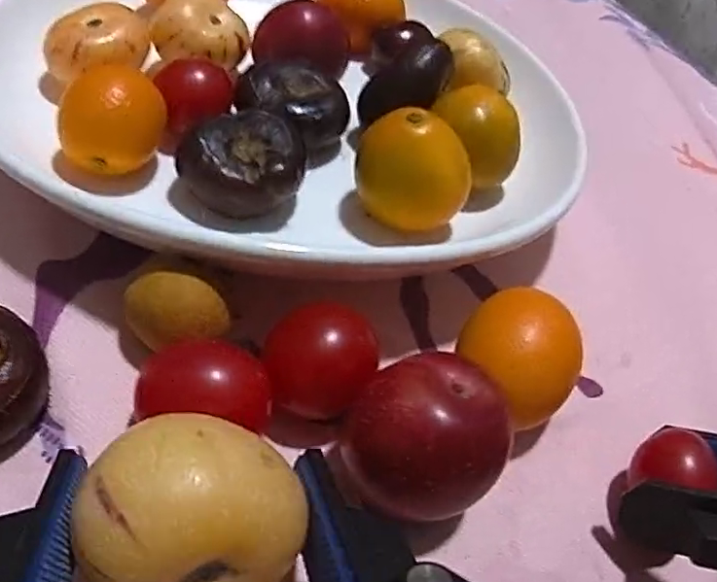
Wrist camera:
Q: how far away is the dark red plum at pixel x=426, y=435 from the small yellowish fruit at pixel x=175, y=307
In inches, please.
A: about 2.7 in
Q: Quick one: depth of the dark red plum at pixel x=426, y=435, in inches?
A: about 4.7 in
Q: Is the white oval plate at pixel x=538, y=186 at a shallower depth than the pale yellow speckled fruit at pixel x=190, y=518?
A: no
Q: Estimate the distance from the camera to the small yellowish fruit at pixel x=175, y=307. In inches, please.
A: about 5.5 in
Q: The orange at pixel x=520, y=356 is how far from the camera, in inches?
A: about 5.9 in
Q: Farther one, the spot at x=439, y=232 or the spot at x=300, y=379?
A: the spot at x=439, y=232
